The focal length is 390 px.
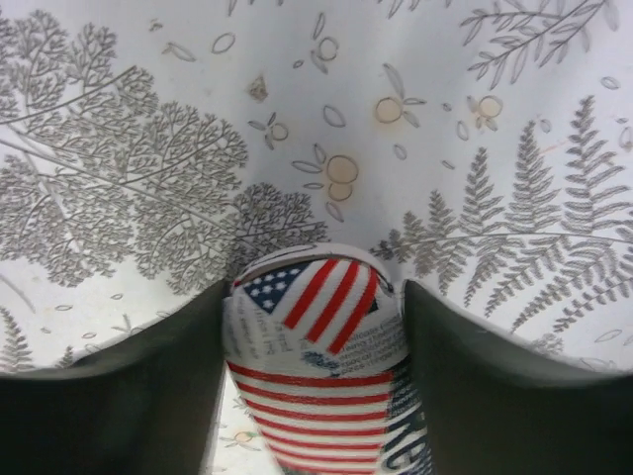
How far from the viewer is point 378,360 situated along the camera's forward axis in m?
0.125

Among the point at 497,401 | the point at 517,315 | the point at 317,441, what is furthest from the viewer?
the point at 517,315

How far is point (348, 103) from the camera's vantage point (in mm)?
122

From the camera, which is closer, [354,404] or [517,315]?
[354,404]

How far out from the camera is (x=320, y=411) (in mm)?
129

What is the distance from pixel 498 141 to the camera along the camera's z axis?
0.132m

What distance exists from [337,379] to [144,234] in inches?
3.28

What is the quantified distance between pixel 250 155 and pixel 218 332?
57mm

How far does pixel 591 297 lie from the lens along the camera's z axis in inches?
6.71

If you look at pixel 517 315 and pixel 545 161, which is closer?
pixel 545 161

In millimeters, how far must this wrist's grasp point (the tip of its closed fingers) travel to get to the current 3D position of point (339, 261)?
27

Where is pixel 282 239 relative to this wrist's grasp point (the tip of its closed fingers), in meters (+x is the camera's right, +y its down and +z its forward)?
(-0.012, -0.020, -0.007)

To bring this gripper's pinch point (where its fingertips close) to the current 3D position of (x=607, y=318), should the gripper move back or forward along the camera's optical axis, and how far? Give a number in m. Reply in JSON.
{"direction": "forward", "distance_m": 0.028}

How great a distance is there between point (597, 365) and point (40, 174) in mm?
255

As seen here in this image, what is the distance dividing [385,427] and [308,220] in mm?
78

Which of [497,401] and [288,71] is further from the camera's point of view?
[288,71]

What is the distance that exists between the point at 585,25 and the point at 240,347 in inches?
5.76

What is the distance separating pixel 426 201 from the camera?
0.461 ft

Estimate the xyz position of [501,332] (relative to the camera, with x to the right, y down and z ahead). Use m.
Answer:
(0.083, 0.041, 0.176)

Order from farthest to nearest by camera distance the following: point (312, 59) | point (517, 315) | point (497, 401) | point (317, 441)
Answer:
point (517, 315)
point (317, 441)
point (312, 59)
point (497, 401)

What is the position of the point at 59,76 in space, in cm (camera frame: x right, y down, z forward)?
(-7.5, -4.8, 11.0)

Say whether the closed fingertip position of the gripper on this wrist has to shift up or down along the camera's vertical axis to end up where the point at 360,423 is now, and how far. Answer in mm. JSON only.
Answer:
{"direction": "down", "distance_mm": 43}

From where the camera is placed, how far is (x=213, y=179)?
0.424 ft

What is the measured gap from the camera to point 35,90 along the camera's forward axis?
11.2 centimetres

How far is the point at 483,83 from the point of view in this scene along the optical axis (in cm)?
12.2

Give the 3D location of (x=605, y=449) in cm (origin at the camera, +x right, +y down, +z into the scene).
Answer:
(3.4, 2.5, 4.5)
